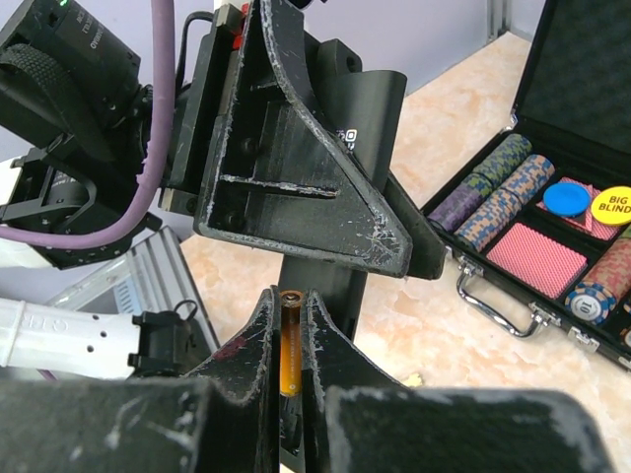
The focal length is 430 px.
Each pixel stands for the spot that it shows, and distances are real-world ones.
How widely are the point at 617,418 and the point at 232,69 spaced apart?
476mm

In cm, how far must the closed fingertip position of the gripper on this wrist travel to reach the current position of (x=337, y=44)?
11.8

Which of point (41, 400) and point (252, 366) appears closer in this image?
point (41, 400)

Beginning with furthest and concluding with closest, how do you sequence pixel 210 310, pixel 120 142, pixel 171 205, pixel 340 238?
pixel 210 310
pixel 120 142
pixel 171 205
pixel 340 238

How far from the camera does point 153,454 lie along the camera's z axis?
31 mm

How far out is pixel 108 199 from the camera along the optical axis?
9.89 inches

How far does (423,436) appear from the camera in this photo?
0.032 meters

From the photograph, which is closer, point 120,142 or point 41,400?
point 41,400

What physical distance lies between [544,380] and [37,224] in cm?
48.5

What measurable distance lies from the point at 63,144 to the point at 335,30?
555 mm

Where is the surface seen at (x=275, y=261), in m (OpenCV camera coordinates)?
(-0.061, 0.038, 0.652)

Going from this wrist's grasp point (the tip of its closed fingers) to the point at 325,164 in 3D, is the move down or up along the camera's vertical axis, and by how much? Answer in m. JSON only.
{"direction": "up", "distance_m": 0.047}

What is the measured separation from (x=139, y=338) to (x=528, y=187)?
0.495m

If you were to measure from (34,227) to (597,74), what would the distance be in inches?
23.69

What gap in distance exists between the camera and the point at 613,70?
49.8 cm

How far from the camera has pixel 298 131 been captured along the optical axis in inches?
6.41

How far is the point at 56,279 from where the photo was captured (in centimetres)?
73.3

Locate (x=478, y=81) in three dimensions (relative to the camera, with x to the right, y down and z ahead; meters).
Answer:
(0.279, -0.265, 0.733)

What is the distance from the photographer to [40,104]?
202mm

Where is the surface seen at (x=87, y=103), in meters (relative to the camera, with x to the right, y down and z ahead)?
(-0.111, -0.064, 0.203)

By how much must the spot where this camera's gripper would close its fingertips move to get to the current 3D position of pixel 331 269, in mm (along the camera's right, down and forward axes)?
(13, -10, 5)

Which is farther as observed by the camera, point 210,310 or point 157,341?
point 210,310

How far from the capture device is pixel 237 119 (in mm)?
166

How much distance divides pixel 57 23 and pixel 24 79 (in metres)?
0.030

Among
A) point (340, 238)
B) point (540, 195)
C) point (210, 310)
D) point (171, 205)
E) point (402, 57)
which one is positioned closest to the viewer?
point (340, 238)

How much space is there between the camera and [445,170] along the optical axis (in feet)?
2.126

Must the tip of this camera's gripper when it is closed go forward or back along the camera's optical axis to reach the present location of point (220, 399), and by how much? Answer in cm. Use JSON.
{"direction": "back", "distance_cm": 10.9}
